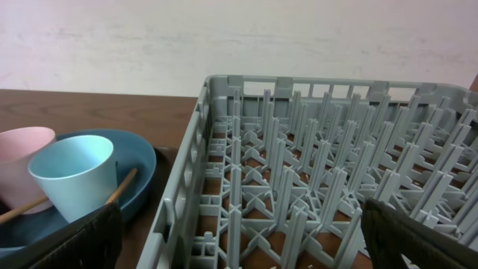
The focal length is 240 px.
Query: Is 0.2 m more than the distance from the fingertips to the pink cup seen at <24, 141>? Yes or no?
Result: no
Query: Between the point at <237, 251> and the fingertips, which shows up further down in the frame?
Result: the point at <237, 251>
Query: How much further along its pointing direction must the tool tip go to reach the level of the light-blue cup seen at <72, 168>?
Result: ~0.166 m
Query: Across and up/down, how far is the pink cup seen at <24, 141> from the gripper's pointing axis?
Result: 0.261 m left, then 0.060 m down
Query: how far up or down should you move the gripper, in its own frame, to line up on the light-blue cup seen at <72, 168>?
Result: 0.083 m down
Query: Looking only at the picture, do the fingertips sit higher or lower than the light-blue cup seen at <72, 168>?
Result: lower
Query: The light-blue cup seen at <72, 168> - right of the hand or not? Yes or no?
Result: no
